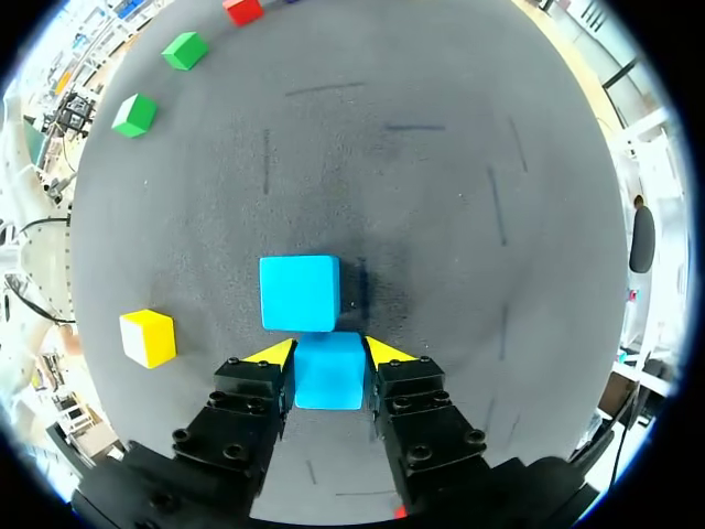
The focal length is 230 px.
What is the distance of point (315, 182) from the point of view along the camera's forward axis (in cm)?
11.8

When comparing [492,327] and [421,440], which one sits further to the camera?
[492,327]

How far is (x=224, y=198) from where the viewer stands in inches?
4.84

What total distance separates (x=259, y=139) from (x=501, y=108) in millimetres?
162

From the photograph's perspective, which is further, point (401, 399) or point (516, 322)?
point (516, 322)

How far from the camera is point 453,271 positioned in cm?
11.0

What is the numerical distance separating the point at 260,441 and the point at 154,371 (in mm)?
166

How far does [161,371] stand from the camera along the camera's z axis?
0.426 feet

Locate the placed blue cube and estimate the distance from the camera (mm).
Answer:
(300, 292), 88 mm

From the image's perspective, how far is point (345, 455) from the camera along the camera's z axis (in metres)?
0.115

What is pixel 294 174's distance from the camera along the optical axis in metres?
0.119

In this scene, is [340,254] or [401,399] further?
[340,254]

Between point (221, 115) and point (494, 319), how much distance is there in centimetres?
21.5

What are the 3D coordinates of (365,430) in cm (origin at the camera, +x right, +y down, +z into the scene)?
(1.7, 10.7, 11.4)

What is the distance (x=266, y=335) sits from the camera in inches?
4.71

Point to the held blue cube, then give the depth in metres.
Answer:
(329, 373), 0.085 metres

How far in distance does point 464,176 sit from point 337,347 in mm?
108

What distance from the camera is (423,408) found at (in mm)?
60

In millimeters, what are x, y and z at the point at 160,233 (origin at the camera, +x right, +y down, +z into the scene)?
(-125, -17, 129)
